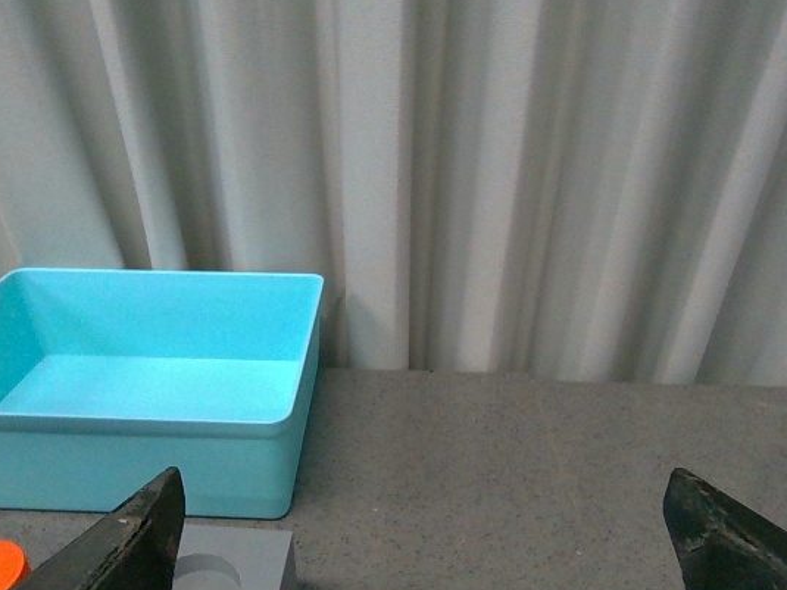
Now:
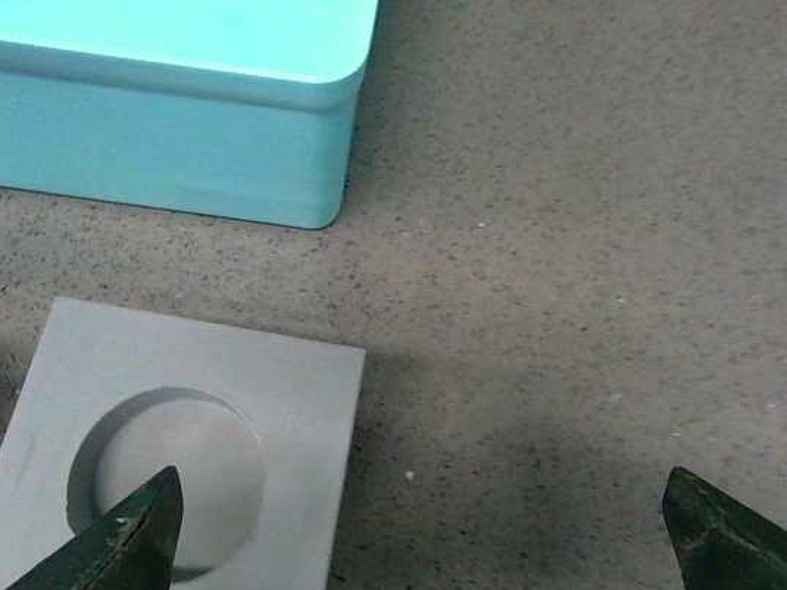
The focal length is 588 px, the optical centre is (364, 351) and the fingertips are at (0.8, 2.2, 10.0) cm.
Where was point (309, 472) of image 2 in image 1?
[263, 584]
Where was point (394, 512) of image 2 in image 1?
out of view
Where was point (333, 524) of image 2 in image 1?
out of view
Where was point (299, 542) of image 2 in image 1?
out of view
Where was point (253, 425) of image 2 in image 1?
[236, 568]
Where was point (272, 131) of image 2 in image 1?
[249, 452]
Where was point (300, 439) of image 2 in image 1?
[259, 570]
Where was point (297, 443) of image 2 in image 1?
[258, 572]
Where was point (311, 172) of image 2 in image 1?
[269, 476]
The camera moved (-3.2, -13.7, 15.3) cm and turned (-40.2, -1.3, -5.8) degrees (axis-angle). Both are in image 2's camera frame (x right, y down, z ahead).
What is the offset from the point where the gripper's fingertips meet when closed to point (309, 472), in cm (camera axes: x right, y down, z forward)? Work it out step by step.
Same point in image 1: (263, 584)
Lens distortion: small
With the camera's turn undone = (263, 584) rotated by (40.2, 1.3, 5.8) degrees = (277, 143)
Parallax in y = 143 - 472 = -329 px
Pixels from centre = 143 - 351 = -208 px
Depth = (focal length * move down - pixels from centre * move ahead) / parallax = (588 * (-13.7) - (-208) * 15.3) / (-329) = (-8055.6 - (-3182.4)) / (-329) = -4873.2 / (-329) = 14.8 cm
Right of the camera = (x - centre x) * depth / focal length = (309 - 364) * 14.8 / 588 = -1.4 cm
Down from the camera = (y - centre y) * depth / focal length = (472 - 351) * 14.8 / 588 = 3.0 cm
Offset = (right, down, depth) - fingertips = (-1.4, 3.0, 14.8) - (0.8, 2.2, 10.0) = (-2.2, 0.8, 4.8) cm
Between the fingers? no
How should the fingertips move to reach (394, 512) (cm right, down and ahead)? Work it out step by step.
Same point in image 1: out of view, so can't triangulate
Depth: about 22.4 cm
Right of the camera = (x - centre x) * depth / focal length = (394 - 364) * 22.4 / 588 = 1.1 cm
Down from the camera = (y - centre y) * depth / focal length = (512 - 351) * 22.4 / 588 = 6.1 cm
Offset = (right, down, depth) - fingertips = (1.1, 6.1, 22.4) - (0.8, 2.2, 10.0) = (0.3, 3.9, 12.4) cm
Between the fingers? no
